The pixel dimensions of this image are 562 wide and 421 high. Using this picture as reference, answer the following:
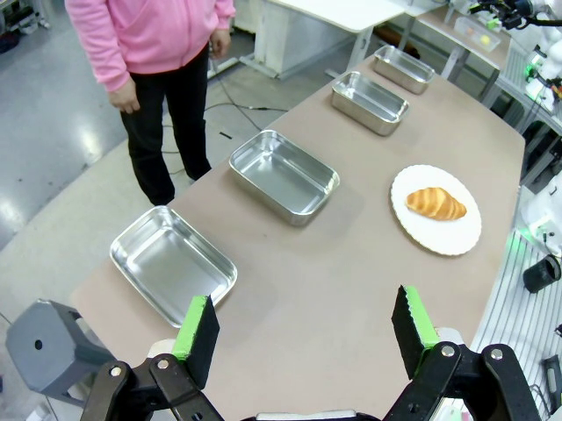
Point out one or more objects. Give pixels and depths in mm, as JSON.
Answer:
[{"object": "bread", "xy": [436, 204], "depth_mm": 584}]

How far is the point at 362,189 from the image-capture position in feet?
2.08

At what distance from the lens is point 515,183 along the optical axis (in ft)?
2.37

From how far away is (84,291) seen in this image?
0.45 m

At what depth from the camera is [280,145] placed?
0.61m

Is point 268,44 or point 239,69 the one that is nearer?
point 268,44

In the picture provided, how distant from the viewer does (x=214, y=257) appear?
479 mm

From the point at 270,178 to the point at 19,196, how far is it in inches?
72.45

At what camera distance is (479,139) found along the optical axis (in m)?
0.80

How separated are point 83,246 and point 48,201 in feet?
1.41

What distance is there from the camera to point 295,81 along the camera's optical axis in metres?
2.26

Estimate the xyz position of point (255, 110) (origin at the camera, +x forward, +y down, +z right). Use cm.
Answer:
(204.5, -69.7, -17.2)

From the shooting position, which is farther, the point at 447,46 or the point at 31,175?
the point at 447,46

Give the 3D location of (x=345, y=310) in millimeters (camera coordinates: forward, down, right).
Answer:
(497, 155, 105)

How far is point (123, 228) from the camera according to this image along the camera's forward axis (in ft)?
4.98

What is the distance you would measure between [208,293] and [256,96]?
6.204 feet

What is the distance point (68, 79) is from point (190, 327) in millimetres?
2907
